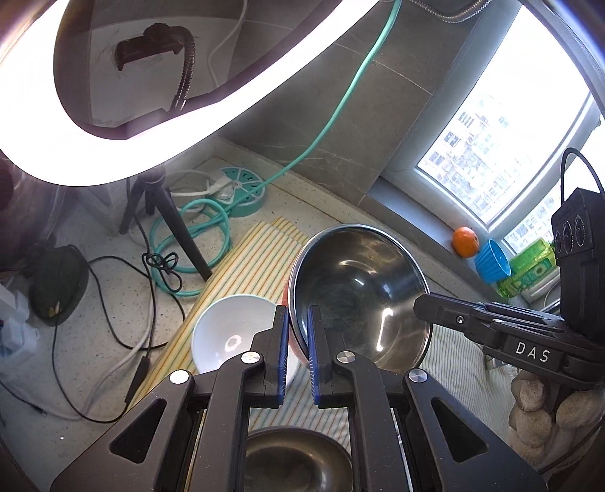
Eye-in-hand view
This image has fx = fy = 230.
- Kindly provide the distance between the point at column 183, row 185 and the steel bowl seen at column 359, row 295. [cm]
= 39.8
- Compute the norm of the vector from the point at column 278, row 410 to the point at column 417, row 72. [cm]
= 50.9
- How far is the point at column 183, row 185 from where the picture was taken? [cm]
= 40.9
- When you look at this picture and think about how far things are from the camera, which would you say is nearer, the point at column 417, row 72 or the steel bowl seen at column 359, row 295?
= steel bowl seen at column 359, row 295
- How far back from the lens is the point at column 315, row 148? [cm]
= 41.5
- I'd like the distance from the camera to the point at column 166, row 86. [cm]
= 24.0
